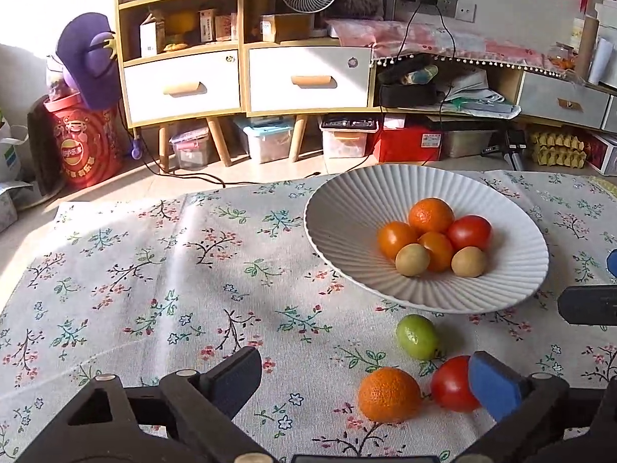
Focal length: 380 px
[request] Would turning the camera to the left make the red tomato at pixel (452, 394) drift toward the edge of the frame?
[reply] Yes.
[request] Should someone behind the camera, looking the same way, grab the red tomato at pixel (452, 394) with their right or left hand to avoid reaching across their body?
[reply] Right.
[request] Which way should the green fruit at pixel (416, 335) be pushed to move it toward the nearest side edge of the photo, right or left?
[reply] Right.
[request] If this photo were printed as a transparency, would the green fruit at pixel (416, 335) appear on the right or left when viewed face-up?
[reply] Right.
